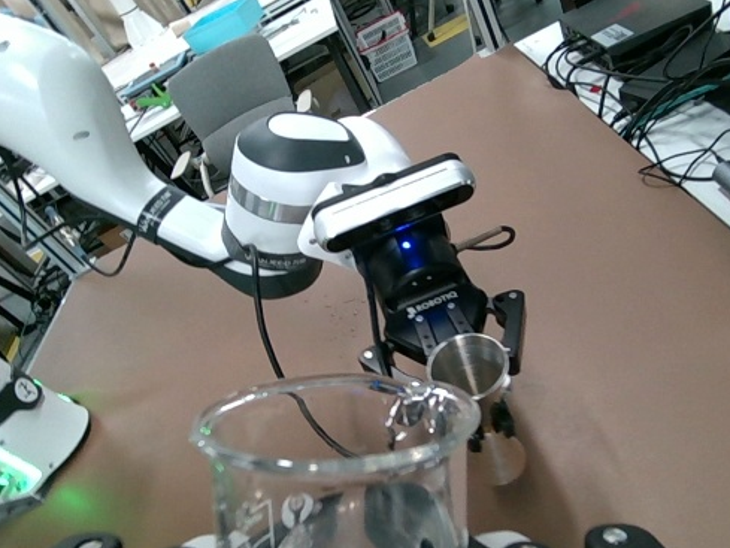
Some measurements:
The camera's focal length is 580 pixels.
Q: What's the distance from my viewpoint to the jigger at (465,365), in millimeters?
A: Estimated at 417 mm.
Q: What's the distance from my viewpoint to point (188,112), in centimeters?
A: Maybe 226.7 cm.
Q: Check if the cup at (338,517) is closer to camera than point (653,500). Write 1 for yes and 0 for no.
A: 1
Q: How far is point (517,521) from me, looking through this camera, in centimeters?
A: It's 51.1 cm away.
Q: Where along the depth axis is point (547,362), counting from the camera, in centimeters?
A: Somewhere near 62.1 cm.
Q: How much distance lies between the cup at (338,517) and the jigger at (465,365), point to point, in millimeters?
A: I'd say 321 mm.
